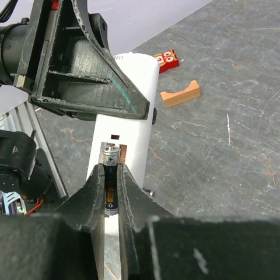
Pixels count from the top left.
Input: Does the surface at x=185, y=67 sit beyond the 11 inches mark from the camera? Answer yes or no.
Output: Yes.
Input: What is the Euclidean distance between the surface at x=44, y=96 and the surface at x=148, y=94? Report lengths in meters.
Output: That's roughly 0.079 meters.
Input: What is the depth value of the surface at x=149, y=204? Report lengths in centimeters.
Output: That's 8.7 centimeters.
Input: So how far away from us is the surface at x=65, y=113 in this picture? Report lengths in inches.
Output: Close to 8.9 inches.
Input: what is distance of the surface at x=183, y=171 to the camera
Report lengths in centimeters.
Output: The depth is 44.0 centimeters.
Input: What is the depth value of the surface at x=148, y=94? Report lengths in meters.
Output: About 0.194 meters.
